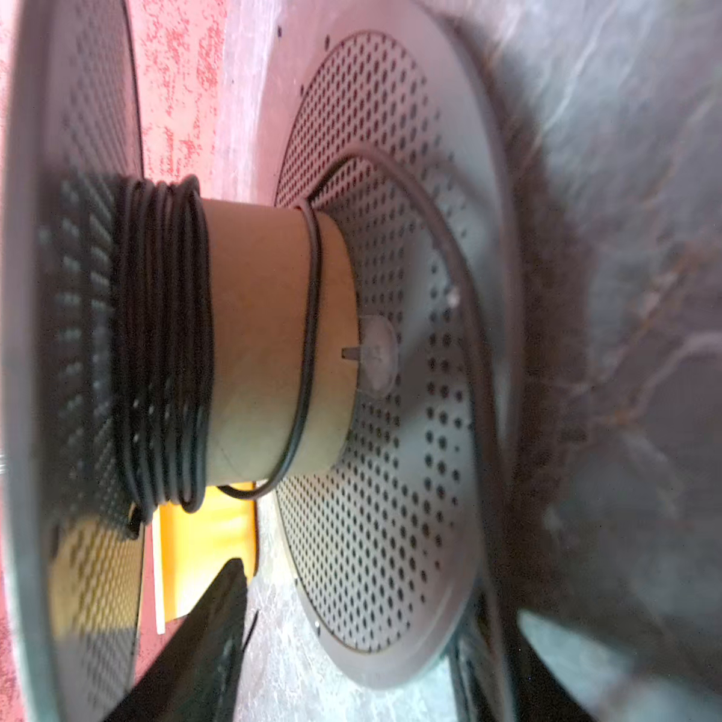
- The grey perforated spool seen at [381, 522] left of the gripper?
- no
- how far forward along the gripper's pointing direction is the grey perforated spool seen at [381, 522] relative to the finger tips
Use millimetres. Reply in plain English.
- Around 18 mm to go.
